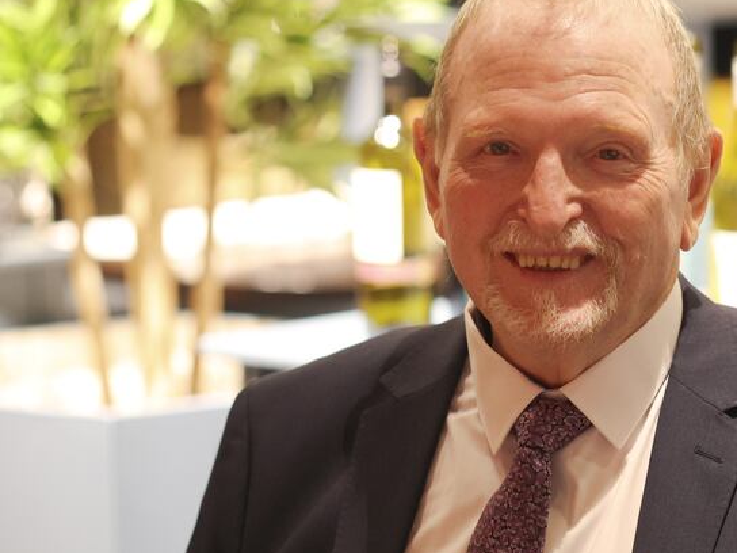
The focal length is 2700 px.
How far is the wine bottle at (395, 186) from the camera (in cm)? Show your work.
Opposite edges: (362, 47), (404, 325)
Physical size ≈ 24.8 cm
Apparent size = √((404 − 362)² + (325 − 47)²) = 281 px
Distance = focal length × physical size ÷ apparent size = 2700 × 24.8 ÷ 281 = 238.3 cm
